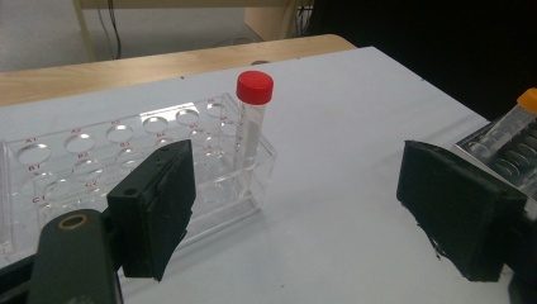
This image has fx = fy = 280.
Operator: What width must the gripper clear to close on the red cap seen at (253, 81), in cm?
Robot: 2.0
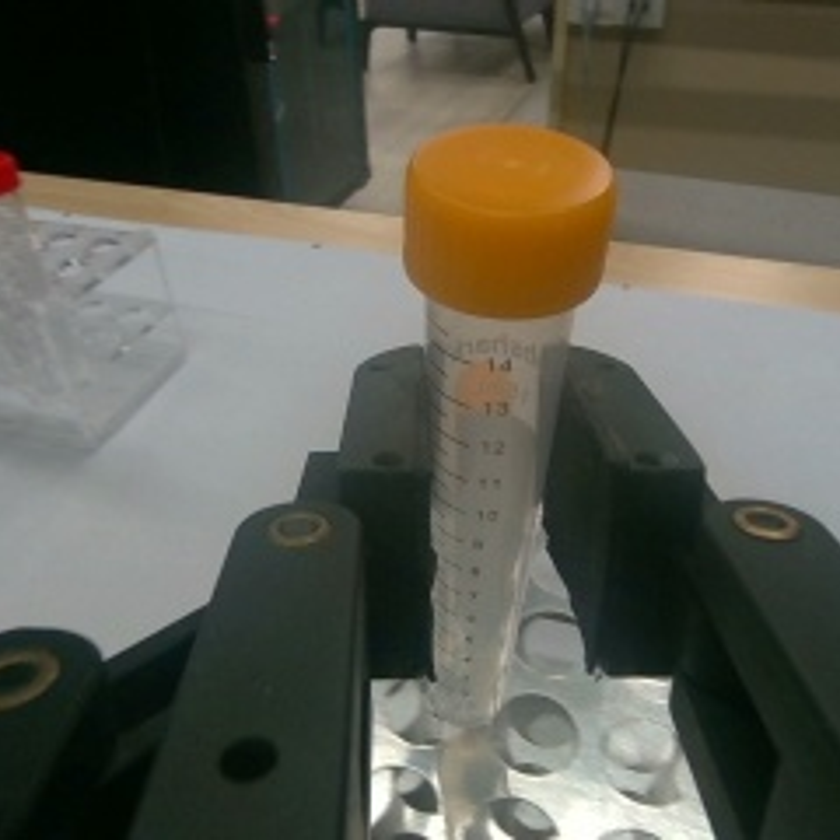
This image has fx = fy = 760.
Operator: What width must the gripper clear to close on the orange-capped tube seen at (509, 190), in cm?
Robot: 1.8
